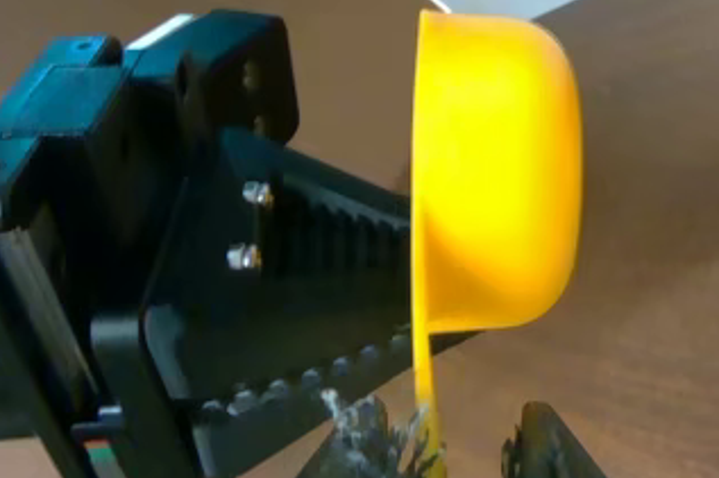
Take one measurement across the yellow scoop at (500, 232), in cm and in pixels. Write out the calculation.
Actual size ≈ 2.9 cm
Endpoints: (411, 232), (577, 232)
Apparent size = 577 - 411 = 166 px
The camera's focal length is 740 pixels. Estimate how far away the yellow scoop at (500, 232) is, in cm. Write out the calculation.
Distance from the camera = focal length × actual size / apparent size = 740 × 2.9 / 166 = 12.9 cm
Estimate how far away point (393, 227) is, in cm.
16.5
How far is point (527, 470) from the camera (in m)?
0.08
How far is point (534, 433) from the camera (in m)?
0.08
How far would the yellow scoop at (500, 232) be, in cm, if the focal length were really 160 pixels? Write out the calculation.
Distance from the camera = focal length × actual size / apparent size = 160 × 2.9 / 166 = 2.8 cm
